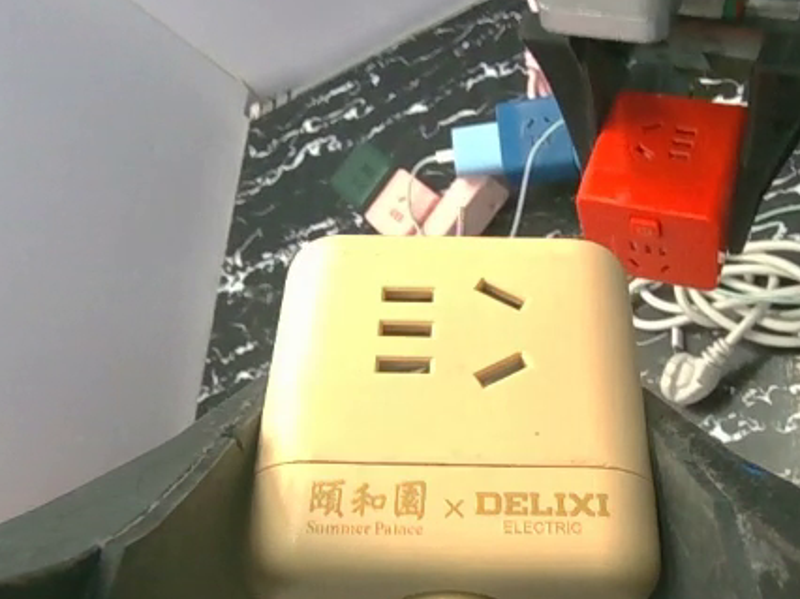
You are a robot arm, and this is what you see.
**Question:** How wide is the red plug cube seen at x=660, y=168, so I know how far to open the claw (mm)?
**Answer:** 59 mm

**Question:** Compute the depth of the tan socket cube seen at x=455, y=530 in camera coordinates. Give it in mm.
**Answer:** 101 mm

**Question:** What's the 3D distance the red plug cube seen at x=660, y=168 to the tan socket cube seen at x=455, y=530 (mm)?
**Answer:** 257 mm

